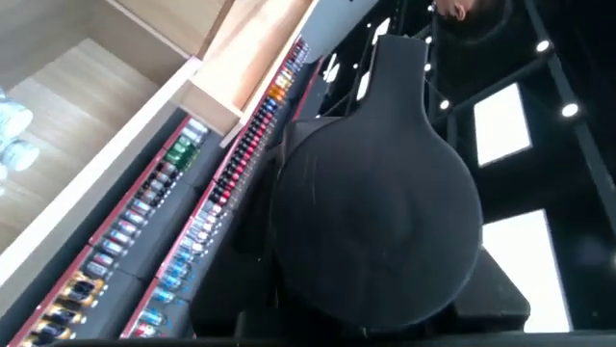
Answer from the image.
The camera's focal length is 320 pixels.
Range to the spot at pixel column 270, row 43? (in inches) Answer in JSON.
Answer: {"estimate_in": 46.0}
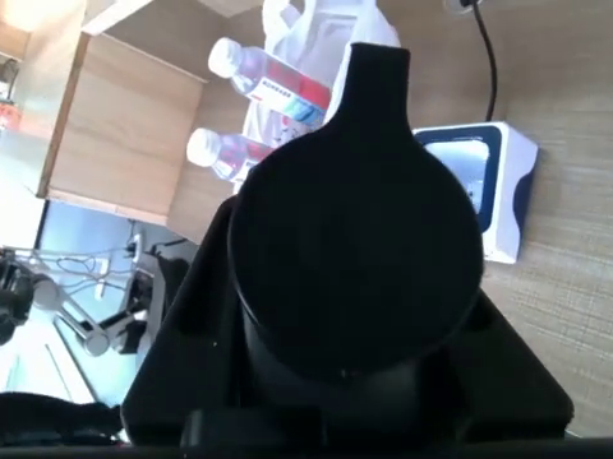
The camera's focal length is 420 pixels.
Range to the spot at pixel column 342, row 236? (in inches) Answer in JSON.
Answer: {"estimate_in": 2.6}
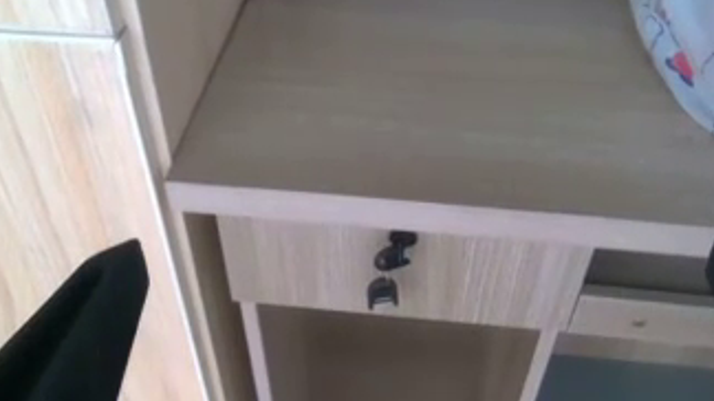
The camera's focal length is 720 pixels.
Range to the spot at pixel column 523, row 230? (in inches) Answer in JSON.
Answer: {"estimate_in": 19.8}
